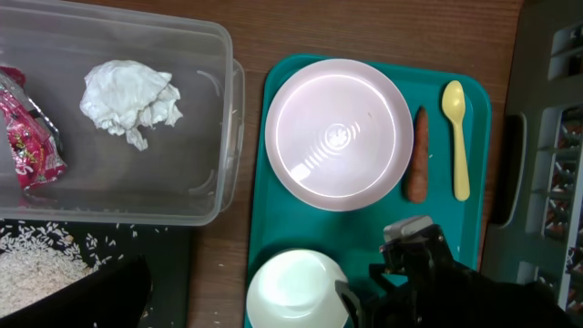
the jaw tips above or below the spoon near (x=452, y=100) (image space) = below
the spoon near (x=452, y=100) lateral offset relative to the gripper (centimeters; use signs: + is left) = -21.1
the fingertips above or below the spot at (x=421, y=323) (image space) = above
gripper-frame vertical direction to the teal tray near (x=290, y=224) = down
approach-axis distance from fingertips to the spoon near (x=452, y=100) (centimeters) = 31.5
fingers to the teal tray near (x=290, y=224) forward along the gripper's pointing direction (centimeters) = 23.5
